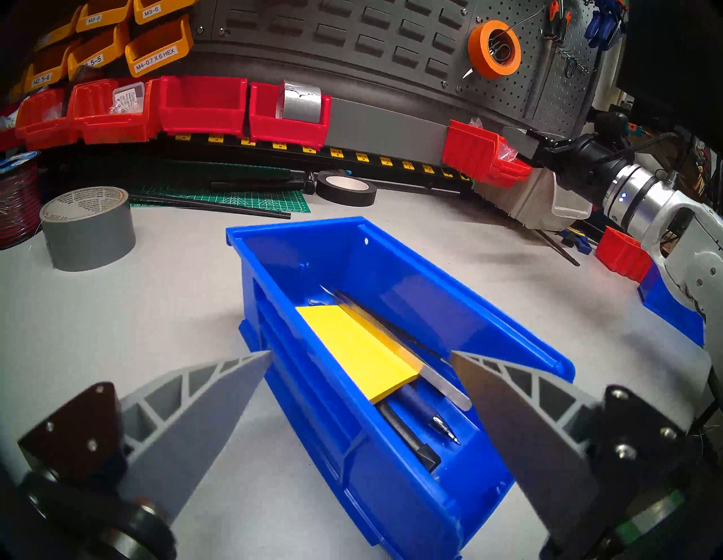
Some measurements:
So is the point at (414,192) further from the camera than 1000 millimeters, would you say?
No.

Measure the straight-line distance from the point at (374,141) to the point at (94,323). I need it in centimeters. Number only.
50.6

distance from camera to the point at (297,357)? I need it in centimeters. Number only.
12.1

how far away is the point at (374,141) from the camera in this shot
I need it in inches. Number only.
20.1

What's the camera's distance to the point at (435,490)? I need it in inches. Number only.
2.6

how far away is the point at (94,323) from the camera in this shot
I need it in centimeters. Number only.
16.3

